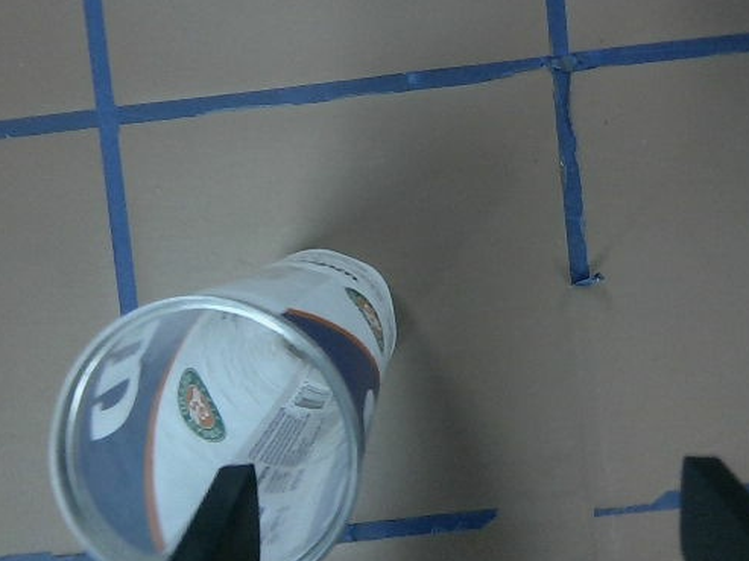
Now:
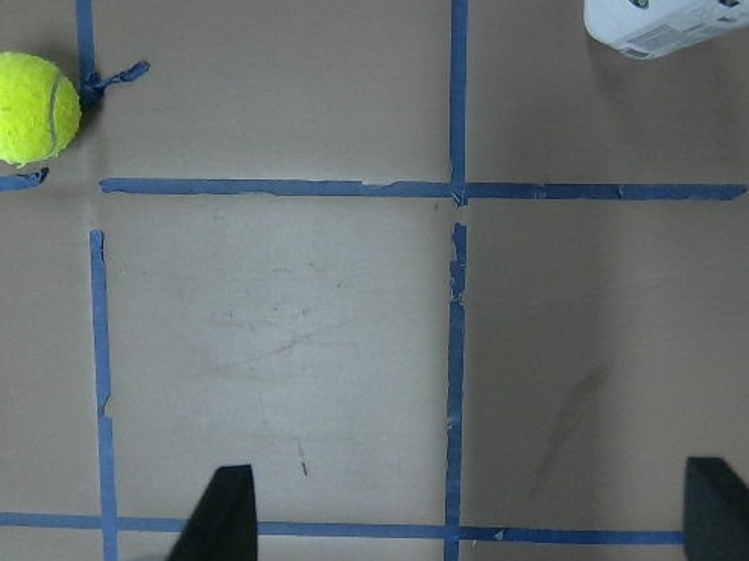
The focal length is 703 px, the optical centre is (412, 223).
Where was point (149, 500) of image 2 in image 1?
out of view
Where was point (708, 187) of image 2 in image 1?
[452, 515]
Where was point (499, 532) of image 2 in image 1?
out of view
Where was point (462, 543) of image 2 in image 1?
out of view
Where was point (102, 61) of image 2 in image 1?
out of view
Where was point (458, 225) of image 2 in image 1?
out of view
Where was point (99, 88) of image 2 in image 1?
out of view
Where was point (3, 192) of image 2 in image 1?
out of view
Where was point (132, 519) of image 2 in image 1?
out of view
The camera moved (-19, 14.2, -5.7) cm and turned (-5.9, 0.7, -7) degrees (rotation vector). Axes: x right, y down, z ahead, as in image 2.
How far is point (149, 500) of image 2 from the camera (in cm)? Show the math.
Match in image 1: out of view, so can't triangulate
Depth by eye: about 49.2 cm
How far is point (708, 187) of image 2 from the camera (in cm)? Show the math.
Match in image 1: (452, 515)
Lens distortion: small
Corrected for the turn = (452, 515) rotated by (5.9, -0.7, 7) degrees = (412, 435)
Shift in x = 412 - 708 = -296 px
Pixels from centre = 412 - 412 = 0 px
Depth = (focal length * move right - pixels from centre * move ahead) / shift = (703 * (-19) - 0 * (-5.7)) / (-296) = (-13357 - 0) / (-296) = -13357 / (-296) = 45.1 cm
